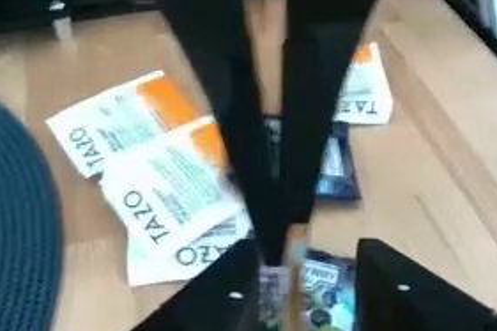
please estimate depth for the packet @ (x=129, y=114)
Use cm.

35.6 centimeters

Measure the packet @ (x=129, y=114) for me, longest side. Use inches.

3.3 inches

